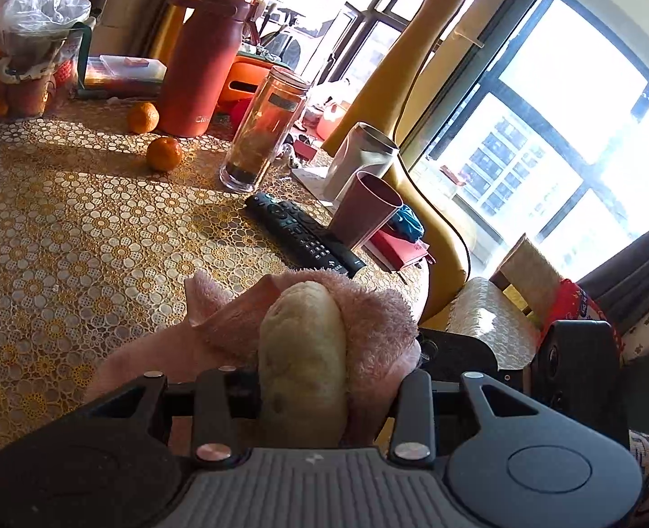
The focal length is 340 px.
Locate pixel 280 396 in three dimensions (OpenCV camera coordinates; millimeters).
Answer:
(-13, 38, 92)

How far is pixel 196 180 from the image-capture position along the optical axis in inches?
16.94

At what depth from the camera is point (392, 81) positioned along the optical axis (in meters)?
0.913

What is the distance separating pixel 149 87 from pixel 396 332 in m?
0.636

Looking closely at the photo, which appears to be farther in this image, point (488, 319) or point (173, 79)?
point (488, 319)

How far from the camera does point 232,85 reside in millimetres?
560

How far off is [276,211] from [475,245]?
2.225m

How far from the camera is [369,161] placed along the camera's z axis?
52.7 centimetres

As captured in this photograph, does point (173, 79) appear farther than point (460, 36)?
No

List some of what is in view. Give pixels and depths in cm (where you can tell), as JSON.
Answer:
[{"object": "maroon cup", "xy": [367, 209], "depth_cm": 44.6}, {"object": "pink towel", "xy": [376, 328], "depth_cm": 10.7}, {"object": "red flask", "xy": [202, 61], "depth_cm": 41.4}, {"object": "glass tumbler", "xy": [262, 128]}, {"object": "yellow lace cloth", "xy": [46, 223]}, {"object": "bagged fruit basket", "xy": [27, 46]}]

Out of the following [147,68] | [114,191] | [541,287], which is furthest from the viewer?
[541,287]

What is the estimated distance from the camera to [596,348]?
109 mm

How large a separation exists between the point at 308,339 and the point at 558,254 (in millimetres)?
2988

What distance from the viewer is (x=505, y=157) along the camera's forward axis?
7.547 feet

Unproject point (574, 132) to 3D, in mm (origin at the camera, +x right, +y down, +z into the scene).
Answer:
(1920, -1015, 1914)

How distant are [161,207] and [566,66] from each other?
2.878 m

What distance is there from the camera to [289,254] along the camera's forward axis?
1.384 ft

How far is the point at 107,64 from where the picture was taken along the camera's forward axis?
17.99 inches
